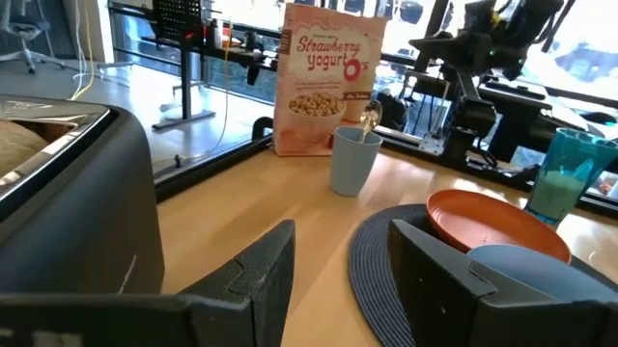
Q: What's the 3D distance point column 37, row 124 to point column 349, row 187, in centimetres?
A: 41.0
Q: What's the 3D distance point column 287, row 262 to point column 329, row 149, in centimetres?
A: 59.1
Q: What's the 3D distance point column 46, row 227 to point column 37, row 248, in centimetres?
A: 0.9
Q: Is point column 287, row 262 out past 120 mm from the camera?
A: No
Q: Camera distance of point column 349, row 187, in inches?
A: 20.4
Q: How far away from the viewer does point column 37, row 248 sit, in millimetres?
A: 114
